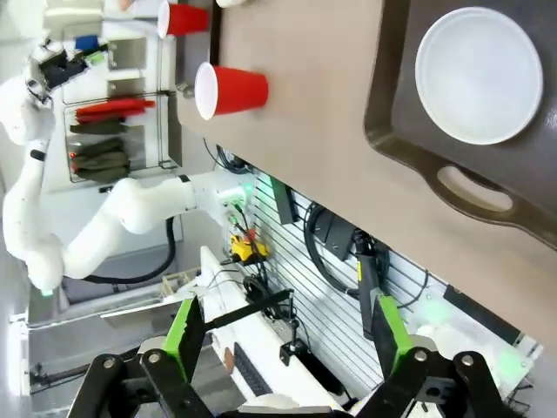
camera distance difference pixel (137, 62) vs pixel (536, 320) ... 328.5 centimetres
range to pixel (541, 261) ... 22.0 centimetres
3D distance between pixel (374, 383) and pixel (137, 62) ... 429.5 centimetres
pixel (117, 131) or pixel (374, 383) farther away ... Pixel (117, 131)
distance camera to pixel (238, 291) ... 105.6 centimetres
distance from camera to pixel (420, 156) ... 30.7 centimetres
